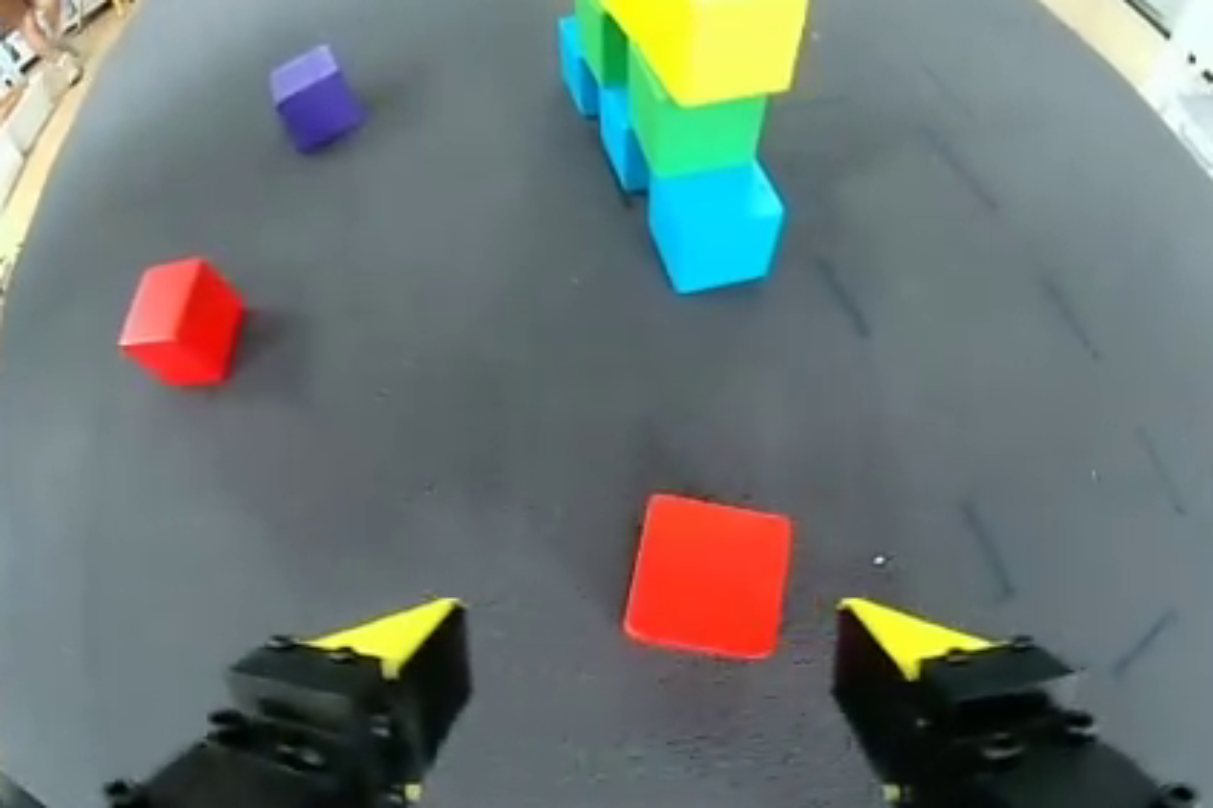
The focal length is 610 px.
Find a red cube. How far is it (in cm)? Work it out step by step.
Pixel: (708, 579)
Edge pixels: (635, 564), (782, 593)
Apparent size = √((782 - 635)² + (593 - 564)²) = 150 px
Actual size ≈ 3.0 cm
Depth = focal length × actual size / apparent size = 610 × 3.0 / 150 = 12.2 cm
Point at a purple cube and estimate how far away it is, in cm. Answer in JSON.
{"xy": [314, 99], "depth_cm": 18.7}
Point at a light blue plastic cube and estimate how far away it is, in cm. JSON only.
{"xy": [717, 225], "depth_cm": 15.9}
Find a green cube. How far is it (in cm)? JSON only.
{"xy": [685, 139], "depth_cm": 14.6}
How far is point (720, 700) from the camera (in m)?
0.132
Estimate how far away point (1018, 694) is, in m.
0.061
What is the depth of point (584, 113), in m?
0.211
